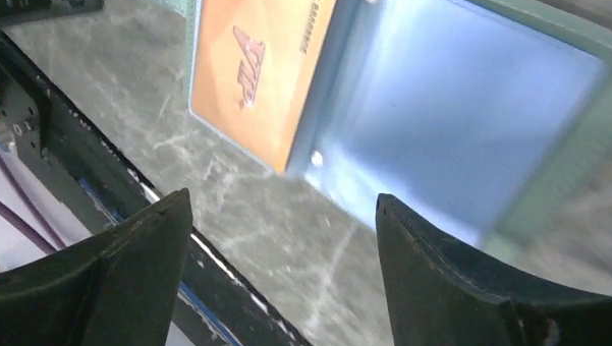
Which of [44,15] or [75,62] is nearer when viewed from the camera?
[44,15]

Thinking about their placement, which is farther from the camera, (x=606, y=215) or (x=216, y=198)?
(x=216, y=198)

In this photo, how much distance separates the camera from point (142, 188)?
0.975 feet

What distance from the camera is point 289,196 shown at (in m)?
0.213

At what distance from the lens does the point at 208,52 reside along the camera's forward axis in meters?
0.176

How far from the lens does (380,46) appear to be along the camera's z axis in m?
0.141

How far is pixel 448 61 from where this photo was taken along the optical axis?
0.131 metres

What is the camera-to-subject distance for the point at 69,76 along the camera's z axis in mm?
286

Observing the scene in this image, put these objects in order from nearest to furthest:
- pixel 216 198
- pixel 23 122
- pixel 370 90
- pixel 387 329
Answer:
pixel 370 90 → pixel 387 329 → pixel 216 198 → pixel 23 122

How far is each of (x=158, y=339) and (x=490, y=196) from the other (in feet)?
0.354

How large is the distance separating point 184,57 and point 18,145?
26.6cm

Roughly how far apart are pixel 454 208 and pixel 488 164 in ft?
0.070

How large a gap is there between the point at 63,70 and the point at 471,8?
266 mm

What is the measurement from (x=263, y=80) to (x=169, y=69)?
7.9 cm

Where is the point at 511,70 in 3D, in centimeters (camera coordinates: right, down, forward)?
(5.8, -2.9, 12.3)

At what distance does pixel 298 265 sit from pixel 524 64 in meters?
0.153

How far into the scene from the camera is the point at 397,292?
0.118m

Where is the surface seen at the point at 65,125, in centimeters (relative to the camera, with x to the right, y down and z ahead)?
(-17.8, -3.5, 32.1)

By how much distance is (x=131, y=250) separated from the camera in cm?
9.7

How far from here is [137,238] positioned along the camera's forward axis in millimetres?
101

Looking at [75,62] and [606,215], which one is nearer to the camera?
[606,215]

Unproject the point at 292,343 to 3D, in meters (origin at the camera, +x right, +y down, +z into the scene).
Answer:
(-0.008, 0.104, 0.277)

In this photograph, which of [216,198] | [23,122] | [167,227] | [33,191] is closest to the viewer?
[167,227]
